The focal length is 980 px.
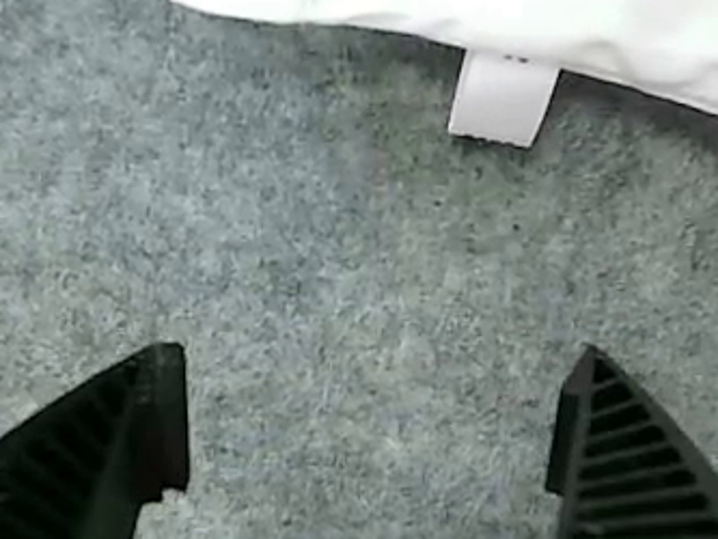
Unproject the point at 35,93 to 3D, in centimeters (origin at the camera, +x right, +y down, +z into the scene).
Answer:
(-5.5, -3.0, 16.0)

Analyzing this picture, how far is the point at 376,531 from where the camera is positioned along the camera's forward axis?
197mm

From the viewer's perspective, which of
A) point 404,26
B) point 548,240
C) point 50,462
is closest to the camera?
point 50,462

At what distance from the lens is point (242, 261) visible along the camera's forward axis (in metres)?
0.17

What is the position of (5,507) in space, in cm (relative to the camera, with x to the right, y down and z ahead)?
(-3.5, 2.4, 9.5)

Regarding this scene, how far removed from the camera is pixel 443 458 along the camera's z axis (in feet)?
0.63

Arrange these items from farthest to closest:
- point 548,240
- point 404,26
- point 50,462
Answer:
point 548,240, point 404,26, point 50,462

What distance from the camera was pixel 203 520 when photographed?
0.19 meters

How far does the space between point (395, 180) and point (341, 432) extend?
5.0 centimetres

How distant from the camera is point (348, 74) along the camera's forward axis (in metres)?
0.17

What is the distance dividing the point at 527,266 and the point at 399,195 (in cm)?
2.7

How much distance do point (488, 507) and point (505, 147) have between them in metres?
0.07

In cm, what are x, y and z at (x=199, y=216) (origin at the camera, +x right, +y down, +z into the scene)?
(-2.8, -0.9, 17.1)

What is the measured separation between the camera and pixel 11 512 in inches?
3.75

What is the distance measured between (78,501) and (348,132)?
88mm

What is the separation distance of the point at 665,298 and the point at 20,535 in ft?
0.42

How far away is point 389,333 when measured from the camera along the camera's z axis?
0.18 metres

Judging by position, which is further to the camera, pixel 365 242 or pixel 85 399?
pixel 365 242

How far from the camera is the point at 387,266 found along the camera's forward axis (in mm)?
179

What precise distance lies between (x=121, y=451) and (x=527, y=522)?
11.0 centimetres

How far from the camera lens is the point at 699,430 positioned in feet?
0.64

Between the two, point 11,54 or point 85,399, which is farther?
point 11,54

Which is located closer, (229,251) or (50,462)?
(50,462)
